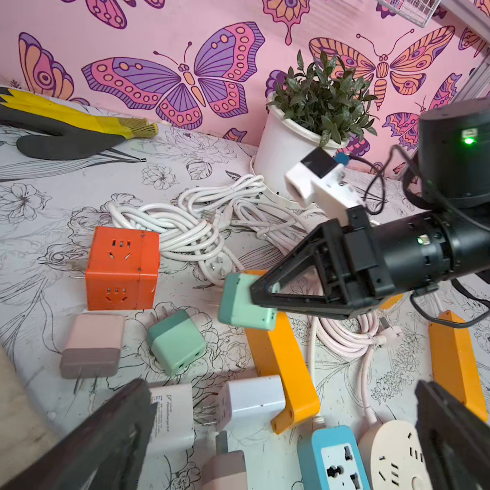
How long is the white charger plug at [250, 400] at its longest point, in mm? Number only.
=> 59
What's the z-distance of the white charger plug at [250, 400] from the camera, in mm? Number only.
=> 234
